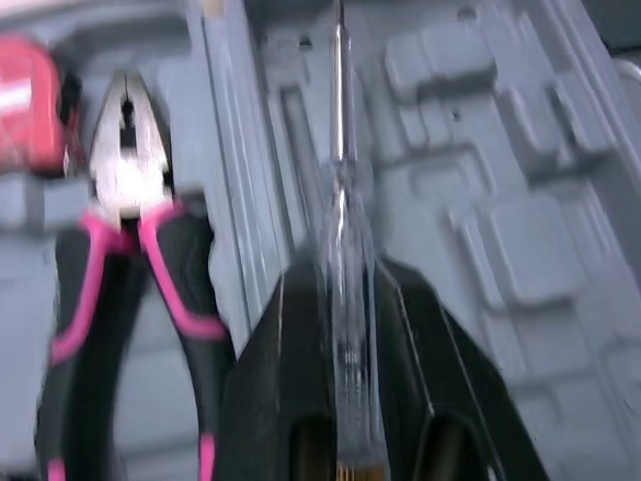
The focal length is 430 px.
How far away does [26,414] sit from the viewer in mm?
135

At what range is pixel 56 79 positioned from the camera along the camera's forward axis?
5.96 inches

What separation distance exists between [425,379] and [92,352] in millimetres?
107

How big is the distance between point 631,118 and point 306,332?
0.441 ft

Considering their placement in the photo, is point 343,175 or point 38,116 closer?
point 343,175

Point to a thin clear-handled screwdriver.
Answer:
[342, 236]

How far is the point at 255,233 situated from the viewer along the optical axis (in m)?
0.133

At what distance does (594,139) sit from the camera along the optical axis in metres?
0.138

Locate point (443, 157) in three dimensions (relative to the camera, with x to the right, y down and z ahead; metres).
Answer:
(0.042, -0.028, 0.146)

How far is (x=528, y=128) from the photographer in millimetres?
141

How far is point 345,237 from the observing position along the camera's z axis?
0.102 m

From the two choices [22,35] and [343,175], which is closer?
[343,175]

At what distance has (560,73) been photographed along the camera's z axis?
14.7cm

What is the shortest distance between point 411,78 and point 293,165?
51 millimetres

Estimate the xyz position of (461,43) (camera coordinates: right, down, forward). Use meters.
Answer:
(0.049, -0.068, 0.147)

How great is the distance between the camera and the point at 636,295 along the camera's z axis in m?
0.128

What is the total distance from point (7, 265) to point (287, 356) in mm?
134

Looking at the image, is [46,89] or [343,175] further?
[46,89]
